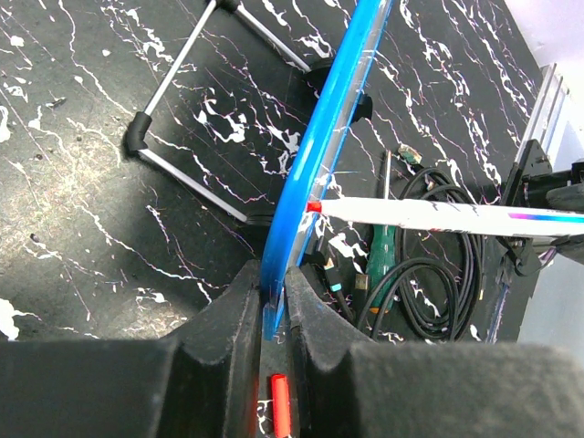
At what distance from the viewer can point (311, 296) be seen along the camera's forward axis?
0.106 metres

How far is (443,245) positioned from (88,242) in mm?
359

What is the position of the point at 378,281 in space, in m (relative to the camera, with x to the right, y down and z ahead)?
(0.072, 0.053, 0.334)

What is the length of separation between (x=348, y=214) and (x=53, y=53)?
0.215 meters

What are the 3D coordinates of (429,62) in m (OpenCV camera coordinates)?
(0.162, -0.185, 0.471)

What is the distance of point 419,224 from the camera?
13.3 cm

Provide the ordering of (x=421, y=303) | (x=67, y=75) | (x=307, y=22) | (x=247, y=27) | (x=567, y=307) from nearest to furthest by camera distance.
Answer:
(x=67, y=75), (x=247, y=27), (x=307, y=22), (x=421, y=303), (x=567, y=307)

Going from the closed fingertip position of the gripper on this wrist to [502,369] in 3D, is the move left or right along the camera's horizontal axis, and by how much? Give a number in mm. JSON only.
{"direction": "right", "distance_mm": 25}

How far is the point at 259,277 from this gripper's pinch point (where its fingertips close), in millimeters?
26

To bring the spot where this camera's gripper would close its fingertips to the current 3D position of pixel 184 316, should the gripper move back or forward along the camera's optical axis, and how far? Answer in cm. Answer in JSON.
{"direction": "forward", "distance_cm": 11.2}

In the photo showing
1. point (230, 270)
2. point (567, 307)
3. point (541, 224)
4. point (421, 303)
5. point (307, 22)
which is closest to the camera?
point (541, 224)

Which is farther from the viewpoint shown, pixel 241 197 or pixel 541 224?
pixel 241 197

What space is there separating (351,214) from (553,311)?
60.4 centimetres

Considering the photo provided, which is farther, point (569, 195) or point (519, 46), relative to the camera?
point (519, 46)

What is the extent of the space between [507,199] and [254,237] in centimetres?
40.8

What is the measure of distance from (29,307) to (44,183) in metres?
0.070

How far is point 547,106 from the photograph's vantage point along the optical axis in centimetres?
66.4

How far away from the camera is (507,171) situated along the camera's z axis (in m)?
0.556

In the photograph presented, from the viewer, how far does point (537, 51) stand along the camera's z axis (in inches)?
26.41

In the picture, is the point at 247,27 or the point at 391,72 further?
the point at 391,72

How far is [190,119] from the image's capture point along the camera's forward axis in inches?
11.06

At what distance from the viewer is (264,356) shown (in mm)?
292

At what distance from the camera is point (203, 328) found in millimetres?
83

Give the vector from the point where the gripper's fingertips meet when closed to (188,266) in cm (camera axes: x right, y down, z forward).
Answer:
(-6.3, 1.3, 11.7)

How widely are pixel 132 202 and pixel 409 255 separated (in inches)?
10.88

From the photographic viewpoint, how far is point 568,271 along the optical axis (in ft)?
2.091

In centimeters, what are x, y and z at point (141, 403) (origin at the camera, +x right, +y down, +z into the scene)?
(-1.2, 1.4, 3.0)
